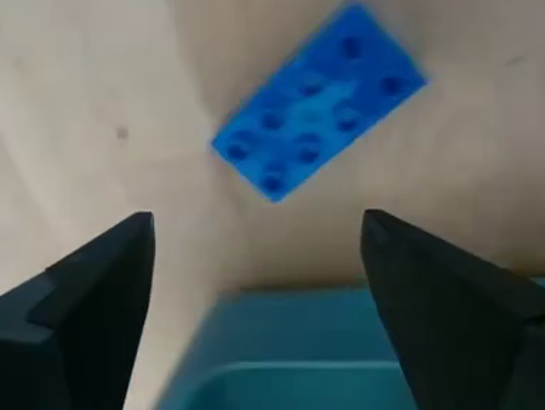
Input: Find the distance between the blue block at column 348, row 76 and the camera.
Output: 13.3 centimeters
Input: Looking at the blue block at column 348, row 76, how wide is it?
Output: 3.0 centimeters
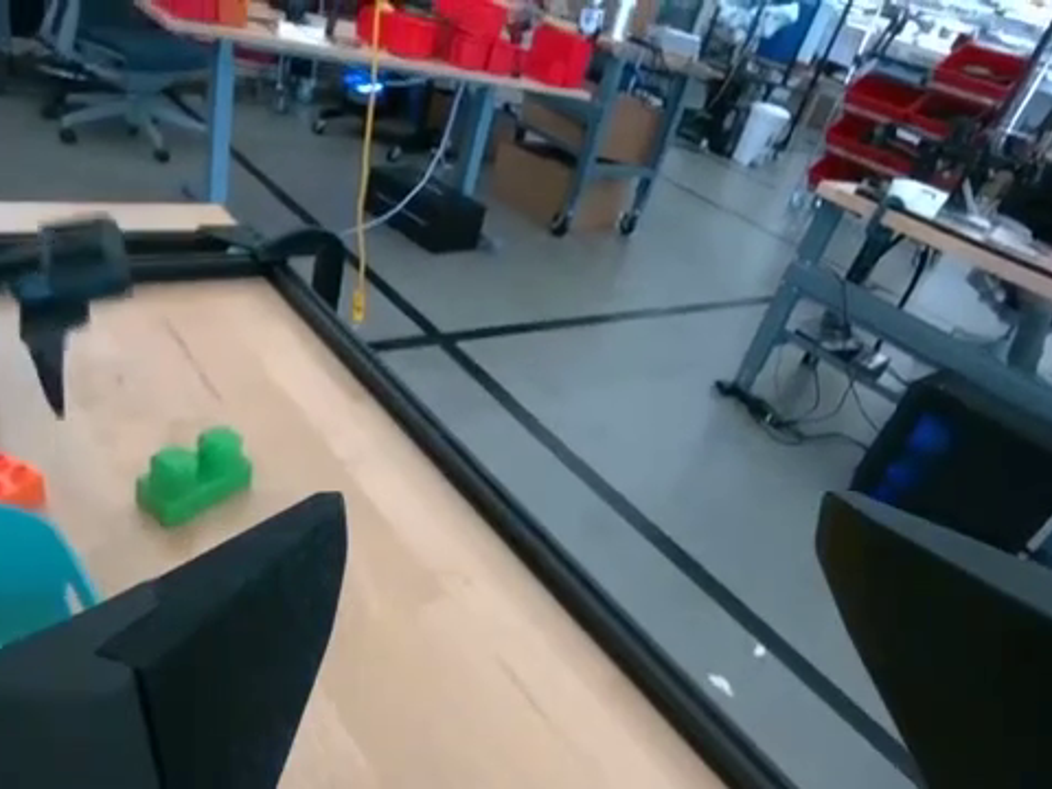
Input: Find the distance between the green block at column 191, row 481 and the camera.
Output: 42.3 centimeters
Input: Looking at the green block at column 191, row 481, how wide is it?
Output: 4.2 centimeters
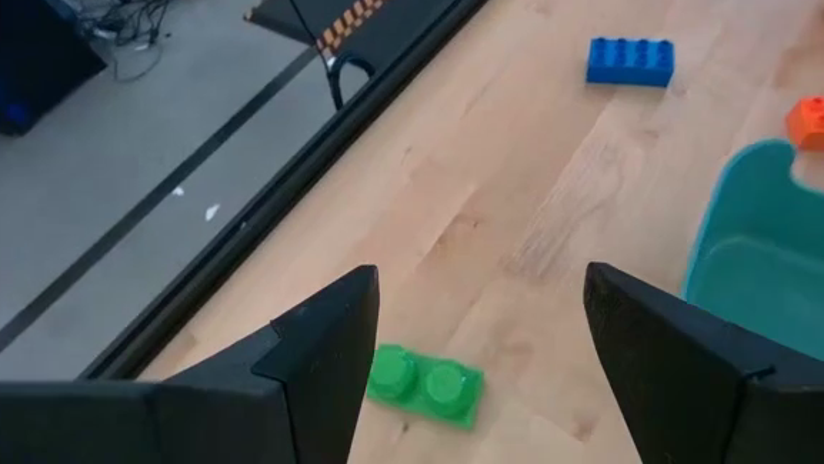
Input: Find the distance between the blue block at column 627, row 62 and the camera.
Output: 35.8 centimeters
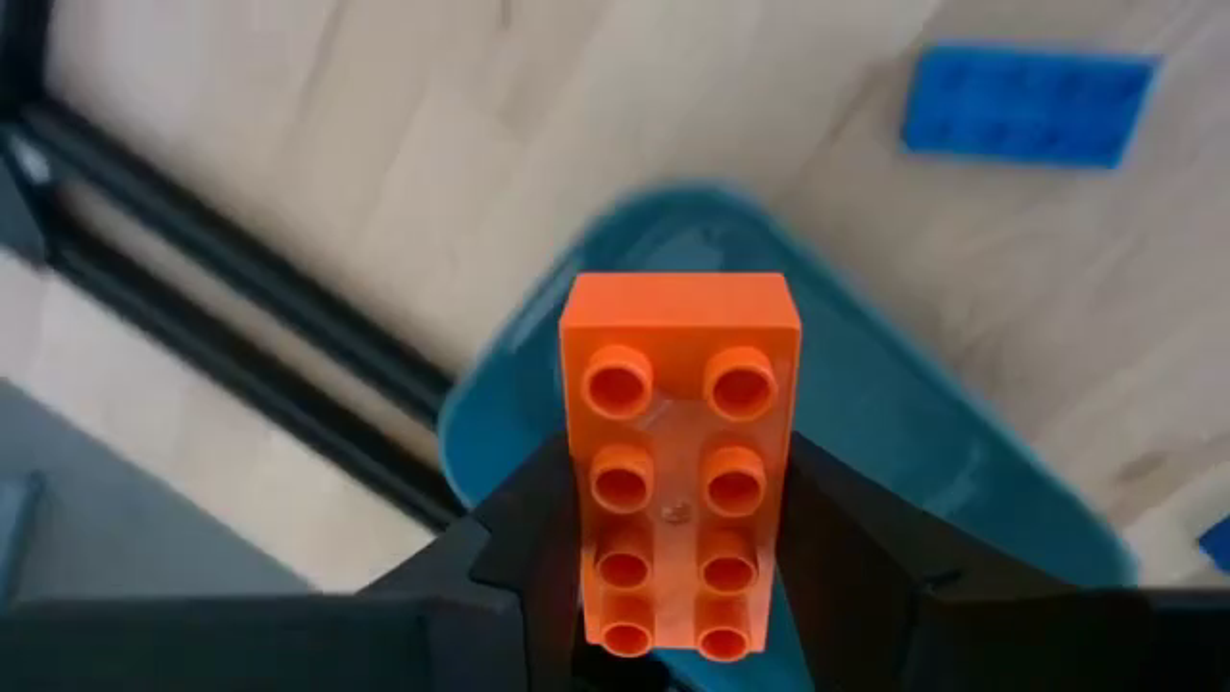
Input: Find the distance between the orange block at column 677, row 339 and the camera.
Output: 8.0 centimeters
